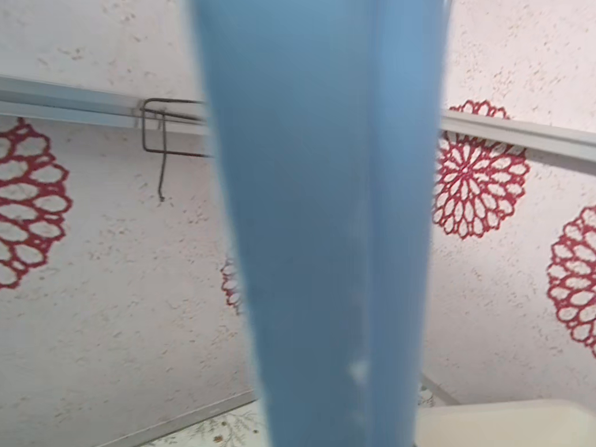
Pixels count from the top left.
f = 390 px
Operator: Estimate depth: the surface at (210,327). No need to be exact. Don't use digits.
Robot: Fifty-nine centimetres.
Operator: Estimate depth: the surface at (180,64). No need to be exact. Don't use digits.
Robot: Forty-seven centimetres.
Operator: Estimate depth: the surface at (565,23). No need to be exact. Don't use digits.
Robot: Forty-seven centimetres.
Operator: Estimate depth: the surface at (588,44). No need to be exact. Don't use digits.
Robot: Forty-five centimetres.
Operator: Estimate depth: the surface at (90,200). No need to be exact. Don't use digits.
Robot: Forty-seven centimetres.
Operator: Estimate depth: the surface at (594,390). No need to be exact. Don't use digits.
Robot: Forty-five centimetres.
